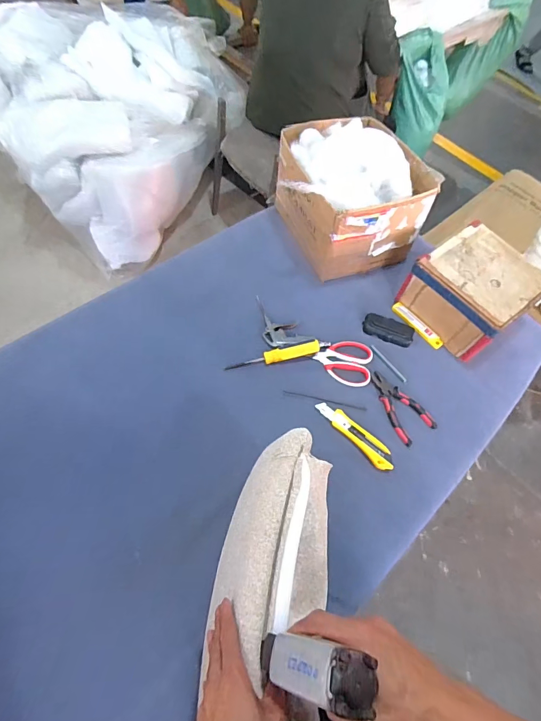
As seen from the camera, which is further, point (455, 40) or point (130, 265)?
point (455, 40)

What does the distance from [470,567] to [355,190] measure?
1311 mm

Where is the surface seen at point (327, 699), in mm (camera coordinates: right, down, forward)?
(43, 256, 285)

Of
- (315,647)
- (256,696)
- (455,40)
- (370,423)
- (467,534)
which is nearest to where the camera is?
(315,647)

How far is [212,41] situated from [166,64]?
506 mm

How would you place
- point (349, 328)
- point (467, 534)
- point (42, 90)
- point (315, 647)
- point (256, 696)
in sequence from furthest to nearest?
1. point (42, 90)
2. point (467, 534)
3. point (349, 328)
4. point (256, 696)
5. point (315, 647)

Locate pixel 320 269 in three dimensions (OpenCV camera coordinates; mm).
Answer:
(115, -209, 865)

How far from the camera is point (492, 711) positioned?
1.008 feet

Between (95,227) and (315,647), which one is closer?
(315,647)

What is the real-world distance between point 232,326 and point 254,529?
0.441 meters

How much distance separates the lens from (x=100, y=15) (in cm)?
168.1

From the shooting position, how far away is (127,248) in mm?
1663

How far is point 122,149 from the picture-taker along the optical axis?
1531 mm

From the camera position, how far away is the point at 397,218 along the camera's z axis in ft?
2.607

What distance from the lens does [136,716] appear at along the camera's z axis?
527 mm

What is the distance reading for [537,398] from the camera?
1.685m

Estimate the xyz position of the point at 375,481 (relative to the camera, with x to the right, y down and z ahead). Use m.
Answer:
(0.188, 0.216, 0.675)

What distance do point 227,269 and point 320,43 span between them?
116.8 cm

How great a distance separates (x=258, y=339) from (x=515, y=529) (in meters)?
1.284

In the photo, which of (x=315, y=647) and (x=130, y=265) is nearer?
(x=315, y=647)

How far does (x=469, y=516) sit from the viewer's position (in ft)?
4.611

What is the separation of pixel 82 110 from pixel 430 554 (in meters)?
2.197

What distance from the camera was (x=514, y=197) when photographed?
7.699 ft
